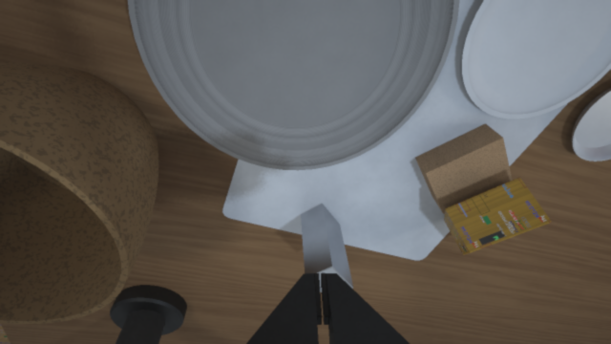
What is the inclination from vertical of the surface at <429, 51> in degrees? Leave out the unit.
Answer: 57
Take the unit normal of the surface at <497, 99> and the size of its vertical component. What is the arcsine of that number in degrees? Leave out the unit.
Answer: 68
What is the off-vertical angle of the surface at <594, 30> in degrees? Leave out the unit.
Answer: 90
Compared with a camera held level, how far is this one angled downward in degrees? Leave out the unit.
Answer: 55
